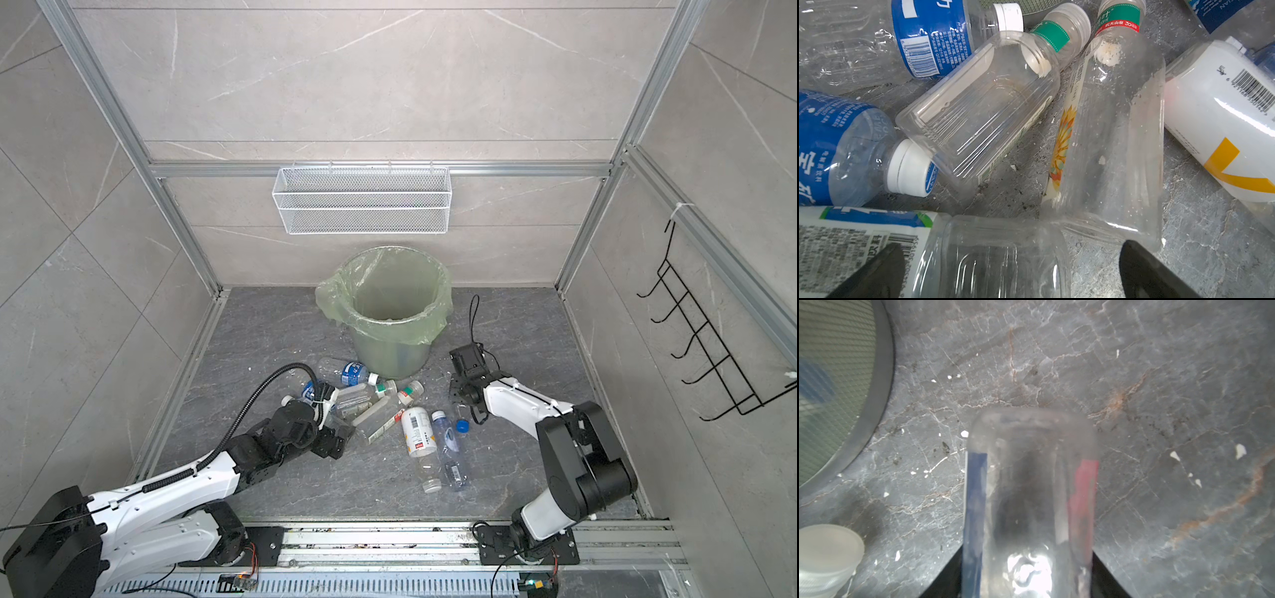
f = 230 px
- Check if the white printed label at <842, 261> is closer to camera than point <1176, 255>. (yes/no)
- yes
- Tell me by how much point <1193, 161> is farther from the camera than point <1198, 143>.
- roughly 0.038 m
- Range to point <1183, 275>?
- roughly 0.190 m
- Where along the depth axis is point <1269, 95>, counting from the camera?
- roughly 0.160 m
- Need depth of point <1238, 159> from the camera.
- roughly 0.172 m
